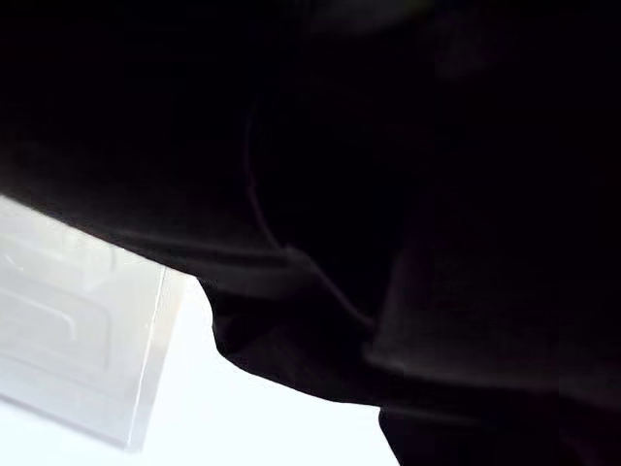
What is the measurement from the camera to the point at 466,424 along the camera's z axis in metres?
0.068

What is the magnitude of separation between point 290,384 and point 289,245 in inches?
1.57

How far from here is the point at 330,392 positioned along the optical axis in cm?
7.7

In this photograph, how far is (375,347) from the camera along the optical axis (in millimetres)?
68

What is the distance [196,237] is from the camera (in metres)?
0.072

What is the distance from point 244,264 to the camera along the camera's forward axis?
7.4cm

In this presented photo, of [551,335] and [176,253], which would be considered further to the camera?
[176,253]

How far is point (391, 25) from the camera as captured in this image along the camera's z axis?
0.188 ft

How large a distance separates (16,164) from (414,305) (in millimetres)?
96

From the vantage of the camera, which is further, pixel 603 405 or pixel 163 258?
pixel 163 258

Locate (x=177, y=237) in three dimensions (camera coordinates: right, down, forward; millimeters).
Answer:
(-35, -1, 72)

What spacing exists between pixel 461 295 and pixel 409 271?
0.011 metres

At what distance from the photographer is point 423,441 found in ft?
0.246

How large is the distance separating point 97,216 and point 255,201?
40mm

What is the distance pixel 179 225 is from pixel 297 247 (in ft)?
0.099

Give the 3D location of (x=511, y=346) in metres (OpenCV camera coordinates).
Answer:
(0.037, 0.020, 0.057)

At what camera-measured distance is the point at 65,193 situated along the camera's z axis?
0.070m

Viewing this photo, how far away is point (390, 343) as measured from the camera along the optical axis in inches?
2.60

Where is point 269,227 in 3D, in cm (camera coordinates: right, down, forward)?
(-1.1, -0.3, 6.6)
